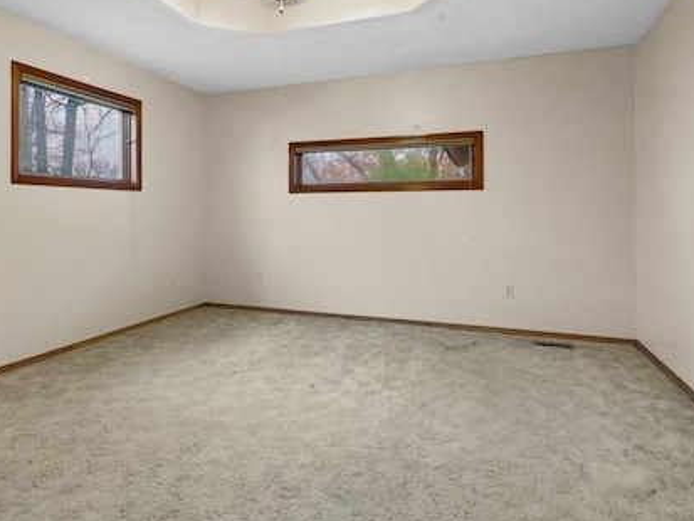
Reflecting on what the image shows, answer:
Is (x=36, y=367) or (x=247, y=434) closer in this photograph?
(x=247, y=434)

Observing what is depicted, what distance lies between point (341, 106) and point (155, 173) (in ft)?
6.84

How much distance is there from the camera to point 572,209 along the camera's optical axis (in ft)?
14.3

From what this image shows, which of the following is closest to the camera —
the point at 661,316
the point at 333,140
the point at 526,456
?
the point at 526,456

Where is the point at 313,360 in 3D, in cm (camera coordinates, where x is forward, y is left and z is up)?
(360, 28, -75)

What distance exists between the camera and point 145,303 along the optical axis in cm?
450

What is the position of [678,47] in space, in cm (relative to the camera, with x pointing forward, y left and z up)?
(321, -210, 139)

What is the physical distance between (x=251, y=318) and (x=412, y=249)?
71.9 inches

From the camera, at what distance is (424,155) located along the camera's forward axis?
4.74 m

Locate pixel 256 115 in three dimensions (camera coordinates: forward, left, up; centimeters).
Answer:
(512, 106, 168)

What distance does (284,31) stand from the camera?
3523mm

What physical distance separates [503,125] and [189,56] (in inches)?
116

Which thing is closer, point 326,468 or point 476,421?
point 326,468

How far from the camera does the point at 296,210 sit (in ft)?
16.7

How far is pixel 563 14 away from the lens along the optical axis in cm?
342

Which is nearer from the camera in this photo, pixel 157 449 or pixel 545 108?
pixel 157 449

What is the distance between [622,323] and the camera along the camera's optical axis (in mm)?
4351

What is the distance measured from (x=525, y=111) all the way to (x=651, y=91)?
0.92 meters

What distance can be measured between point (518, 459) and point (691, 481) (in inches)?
25.5

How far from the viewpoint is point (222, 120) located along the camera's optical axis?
17.2ft

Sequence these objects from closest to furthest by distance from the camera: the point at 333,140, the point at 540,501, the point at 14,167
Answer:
1. the point at 540,501
2. the point at 14,167
3. the point at 333,140

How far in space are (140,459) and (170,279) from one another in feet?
10.0

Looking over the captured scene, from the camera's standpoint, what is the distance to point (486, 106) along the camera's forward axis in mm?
4482
